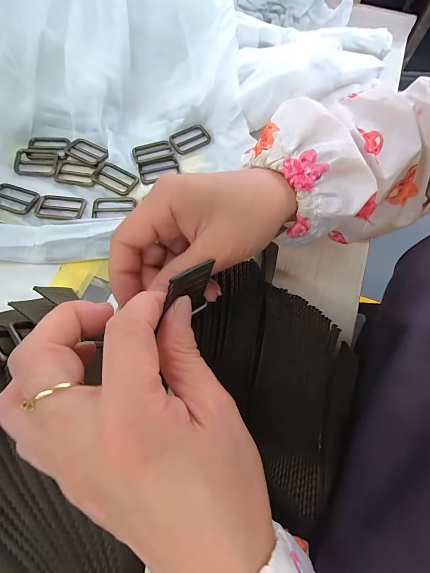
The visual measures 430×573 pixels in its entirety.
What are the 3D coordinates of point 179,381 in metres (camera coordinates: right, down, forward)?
(-0.015, 0.039, 0.117)

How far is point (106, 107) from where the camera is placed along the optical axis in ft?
1.03

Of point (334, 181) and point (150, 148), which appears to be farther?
point (150, 148)

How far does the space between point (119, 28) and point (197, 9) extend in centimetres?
8.8

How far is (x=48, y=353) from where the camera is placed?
9.9cm

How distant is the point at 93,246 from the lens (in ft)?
0.85

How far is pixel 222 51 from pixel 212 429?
1.169ft

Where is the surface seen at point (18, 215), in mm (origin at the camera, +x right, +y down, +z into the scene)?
(-188, -68, 273)

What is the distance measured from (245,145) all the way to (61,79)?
20.1 cm

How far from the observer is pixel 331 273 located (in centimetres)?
27.2

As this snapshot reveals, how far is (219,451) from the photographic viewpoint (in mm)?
98

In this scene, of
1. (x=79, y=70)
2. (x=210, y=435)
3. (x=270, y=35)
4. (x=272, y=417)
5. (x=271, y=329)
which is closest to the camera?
(x=210, y=435)

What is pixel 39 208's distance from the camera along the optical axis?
0.913 feet

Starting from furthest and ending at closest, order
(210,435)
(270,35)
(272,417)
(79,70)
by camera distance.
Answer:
(270,35) → (79,70) → (272,417) → (210,435)

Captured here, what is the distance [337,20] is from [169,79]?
28.2 cm

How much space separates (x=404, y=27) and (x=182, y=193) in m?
0.53

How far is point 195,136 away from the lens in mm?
325

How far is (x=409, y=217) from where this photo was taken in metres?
0.25

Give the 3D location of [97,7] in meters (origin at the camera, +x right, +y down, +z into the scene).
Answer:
(-0.120, -0.286, 0.291)

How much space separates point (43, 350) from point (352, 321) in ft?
0.80

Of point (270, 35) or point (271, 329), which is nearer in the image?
point (271, 329)

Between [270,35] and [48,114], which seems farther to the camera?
[270,35]

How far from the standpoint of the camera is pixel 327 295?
26.7 centimetres
